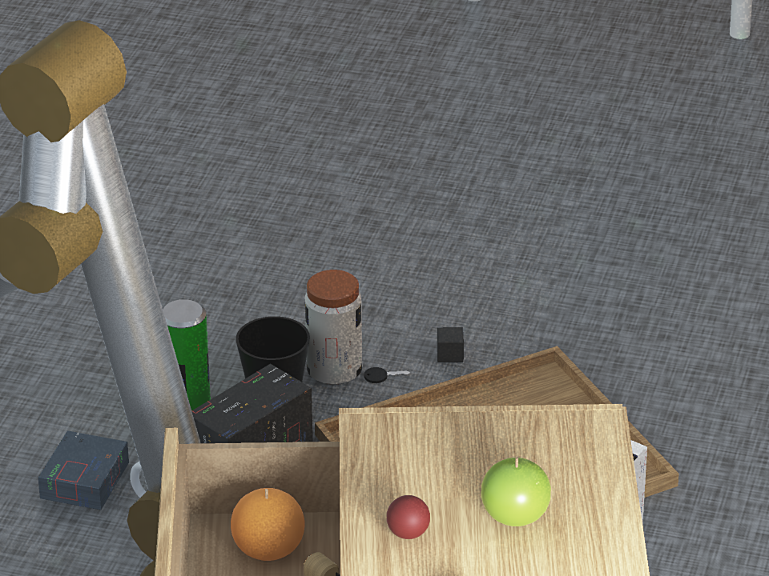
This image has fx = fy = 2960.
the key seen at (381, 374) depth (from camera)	3.4 m.
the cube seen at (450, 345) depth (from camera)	3.4 m.
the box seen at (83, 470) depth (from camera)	3.3 m.
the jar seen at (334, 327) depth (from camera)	3.4 m.
